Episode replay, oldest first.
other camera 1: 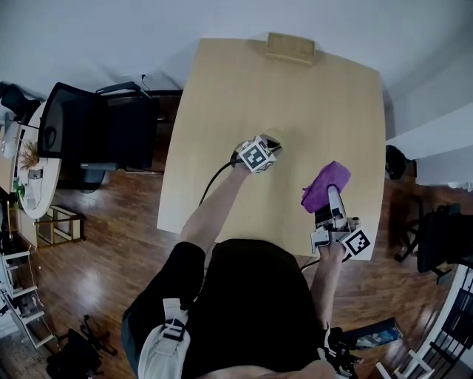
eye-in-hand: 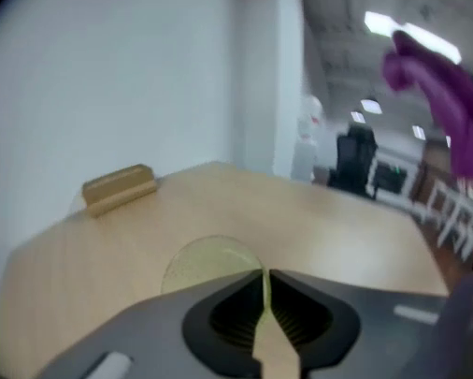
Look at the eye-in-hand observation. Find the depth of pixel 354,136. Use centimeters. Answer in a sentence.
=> The distance between the lens and pixel 354,136 is 119.0cm.
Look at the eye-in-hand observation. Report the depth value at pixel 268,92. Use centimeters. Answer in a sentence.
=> Pixel 268,92 lies at roughly 76.4cm from the camera.
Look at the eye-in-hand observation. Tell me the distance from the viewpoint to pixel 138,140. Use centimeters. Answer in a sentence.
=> The photo places pixel 138,140 at a depth of 46.4cm.
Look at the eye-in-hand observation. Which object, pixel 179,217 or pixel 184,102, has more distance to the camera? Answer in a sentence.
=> Of pixel 179,217 and pixel 184,102, the one farther from the camera is pixel 184,102.
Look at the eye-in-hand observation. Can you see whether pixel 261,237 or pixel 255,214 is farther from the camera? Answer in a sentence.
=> Of pixel 261,237 and pixel 255,214, the more distant from the viewpoint is pixel 255,214.
